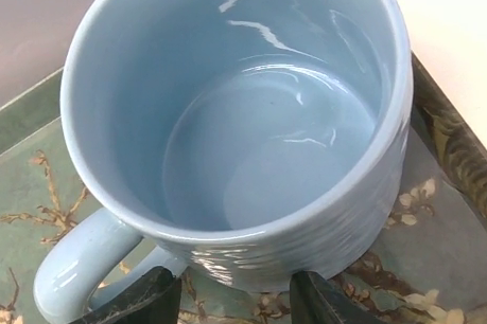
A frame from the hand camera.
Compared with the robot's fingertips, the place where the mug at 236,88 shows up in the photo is higher.
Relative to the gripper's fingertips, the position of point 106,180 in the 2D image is higher.
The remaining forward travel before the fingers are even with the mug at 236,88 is 2.5 in.
